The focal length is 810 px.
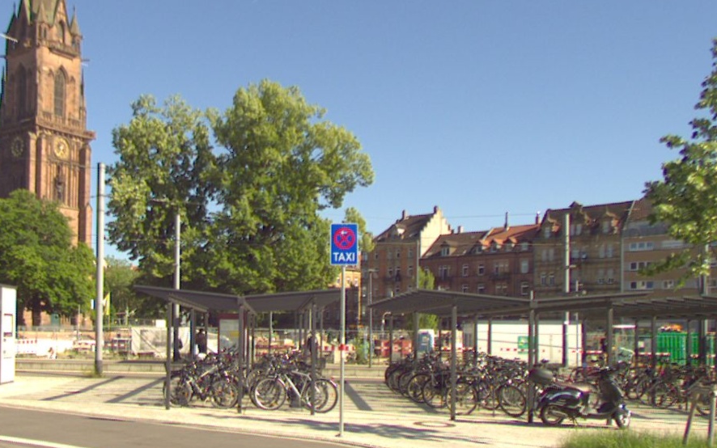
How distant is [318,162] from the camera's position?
6540 centimetres

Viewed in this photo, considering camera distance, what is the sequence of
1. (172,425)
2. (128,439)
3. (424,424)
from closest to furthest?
(128,439), (172,425), (424,424)

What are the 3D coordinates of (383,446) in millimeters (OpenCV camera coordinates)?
(327, 3000, 11268)

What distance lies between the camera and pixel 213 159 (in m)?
65.8

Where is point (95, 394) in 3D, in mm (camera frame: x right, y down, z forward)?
(-7189, 4517, 21086)

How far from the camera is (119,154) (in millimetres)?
60390

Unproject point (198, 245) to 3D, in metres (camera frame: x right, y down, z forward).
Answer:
(-12.32, 1.51, 61.72)

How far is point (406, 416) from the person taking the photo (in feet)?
55.8

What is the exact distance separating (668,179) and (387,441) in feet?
18.8

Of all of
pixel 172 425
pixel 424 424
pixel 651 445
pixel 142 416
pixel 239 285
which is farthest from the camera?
pixel 239 285

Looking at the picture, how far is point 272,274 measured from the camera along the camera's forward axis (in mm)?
57077

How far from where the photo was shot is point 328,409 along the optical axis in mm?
17063

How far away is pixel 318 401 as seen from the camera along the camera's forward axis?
665 inches

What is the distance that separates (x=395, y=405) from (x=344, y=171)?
4761cm

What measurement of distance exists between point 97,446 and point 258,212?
188 feet

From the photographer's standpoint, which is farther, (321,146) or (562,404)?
(321,146)

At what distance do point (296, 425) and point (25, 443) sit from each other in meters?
5.05

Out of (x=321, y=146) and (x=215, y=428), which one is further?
(x=321, y=146)

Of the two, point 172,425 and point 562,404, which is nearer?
point 172,425

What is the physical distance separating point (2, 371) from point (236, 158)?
39.6m

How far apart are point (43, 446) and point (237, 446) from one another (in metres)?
2.70

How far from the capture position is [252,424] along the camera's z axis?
549 inches

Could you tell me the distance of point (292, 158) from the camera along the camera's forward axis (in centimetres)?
6313
